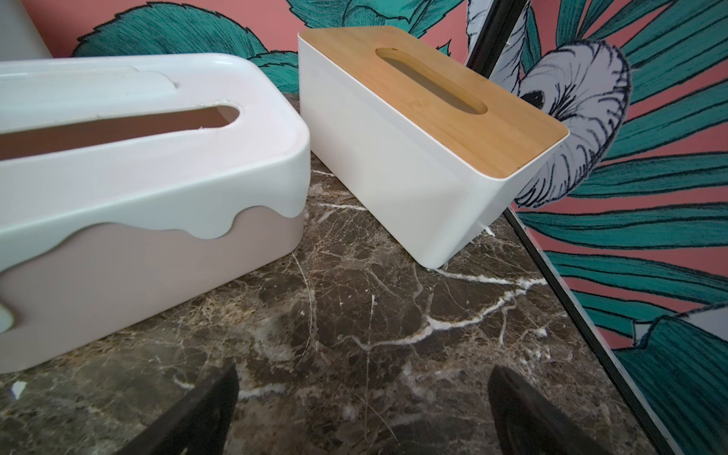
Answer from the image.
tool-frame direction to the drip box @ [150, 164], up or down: up
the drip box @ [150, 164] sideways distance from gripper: left: 9.7 centimeters
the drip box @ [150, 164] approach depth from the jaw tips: 5.3 centimeters
